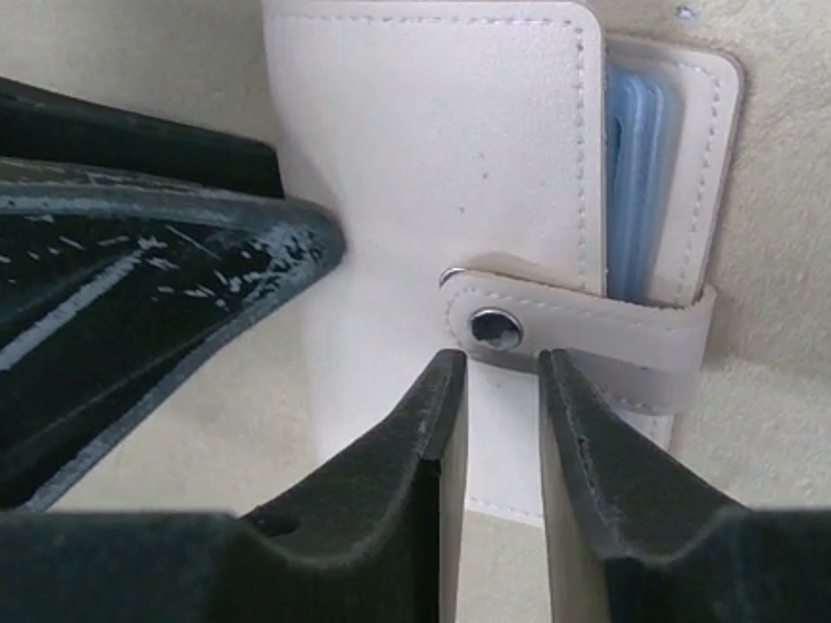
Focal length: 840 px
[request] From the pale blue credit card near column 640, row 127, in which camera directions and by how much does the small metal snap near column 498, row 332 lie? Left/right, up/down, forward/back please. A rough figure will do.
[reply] Left: 24 mm, down: 35 mm, forward: 18 mm.
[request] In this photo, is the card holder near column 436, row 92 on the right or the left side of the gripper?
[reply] Left.
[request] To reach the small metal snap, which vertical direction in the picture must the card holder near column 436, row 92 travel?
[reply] Down.
